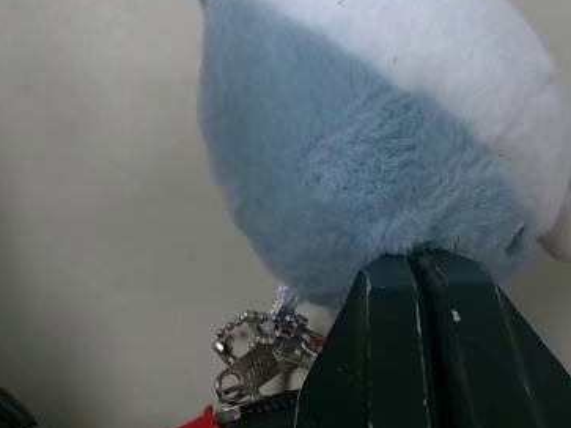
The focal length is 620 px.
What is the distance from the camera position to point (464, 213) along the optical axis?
9.6 cm

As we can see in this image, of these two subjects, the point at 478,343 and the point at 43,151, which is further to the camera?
the point at 43,151

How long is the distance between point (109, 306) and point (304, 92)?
7.7 cm

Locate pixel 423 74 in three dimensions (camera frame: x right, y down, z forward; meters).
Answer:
(0.021, -0.021, 0.093)

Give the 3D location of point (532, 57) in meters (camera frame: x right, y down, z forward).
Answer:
(0.041, -0.026, 0.099)

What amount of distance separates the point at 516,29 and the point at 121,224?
10.1 centimetres

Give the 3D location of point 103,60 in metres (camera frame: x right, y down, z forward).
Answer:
(-0.051, -0.043, 0.178)

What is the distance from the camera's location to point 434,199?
0.309 ft

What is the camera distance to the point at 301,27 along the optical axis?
0.097 meters

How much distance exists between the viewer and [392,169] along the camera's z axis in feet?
0.306

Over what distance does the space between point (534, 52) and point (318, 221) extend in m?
0.046

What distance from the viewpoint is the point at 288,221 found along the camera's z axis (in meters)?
0.099

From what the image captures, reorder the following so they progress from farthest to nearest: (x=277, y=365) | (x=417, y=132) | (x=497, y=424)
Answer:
(x=277, y=365) → (x=417, y=132) → (x=497, y=424)

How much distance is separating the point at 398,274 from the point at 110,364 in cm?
8.1

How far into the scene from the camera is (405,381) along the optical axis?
0.215ft

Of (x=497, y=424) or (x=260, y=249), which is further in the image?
(x=260, y=249)

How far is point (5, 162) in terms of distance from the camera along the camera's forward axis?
164 millimetres

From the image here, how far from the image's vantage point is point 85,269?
150 millimetres

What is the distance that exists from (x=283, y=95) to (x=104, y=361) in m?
0.077

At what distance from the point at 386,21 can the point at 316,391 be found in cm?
5.7

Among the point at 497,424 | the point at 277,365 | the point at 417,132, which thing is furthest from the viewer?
the point at 277,365

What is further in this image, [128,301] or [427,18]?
[128,301]

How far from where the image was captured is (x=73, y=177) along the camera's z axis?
161mm
